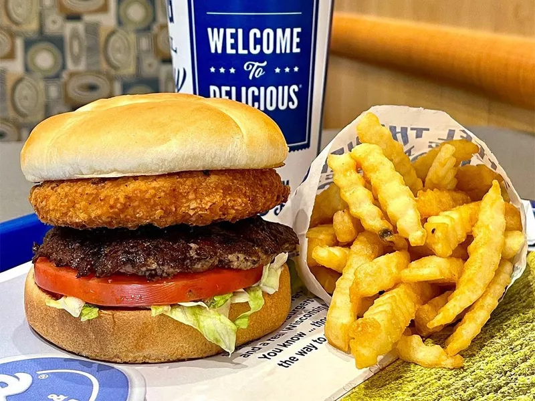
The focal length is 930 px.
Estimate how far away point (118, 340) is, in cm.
37.2
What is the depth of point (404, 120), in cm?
43.7
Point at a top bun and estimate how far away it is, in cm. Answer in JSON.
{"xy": [151, 138], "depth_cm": 36.2}
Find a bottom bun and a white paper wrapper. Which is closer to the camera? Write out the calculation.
Bottom bun: pixel (144, 329), depth ≈ 37.1 cm
White paper wrapper: pixel (414, 144), depth ≈ 44.5 cm
Comparison: 37.1 < 44.5
Closer to the camera: bottom bun
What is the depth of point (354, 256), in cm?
38.2
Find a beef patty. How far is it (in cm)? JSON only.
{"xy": [168, 248], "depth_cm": 36.9}
